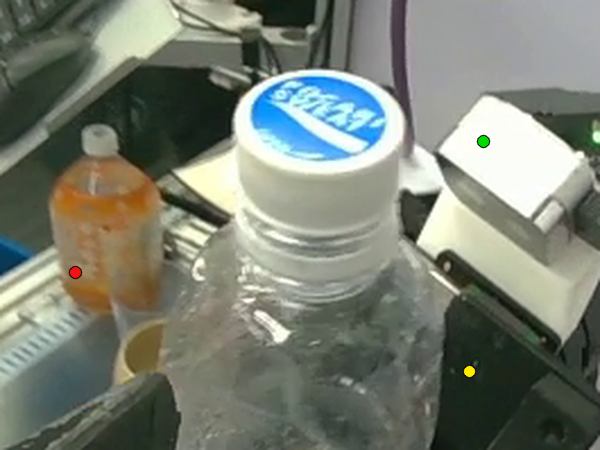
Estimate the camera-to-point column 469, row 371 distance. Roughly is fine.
279 mm
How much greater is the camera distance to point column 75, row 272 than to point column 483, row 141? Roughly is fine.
702 mm
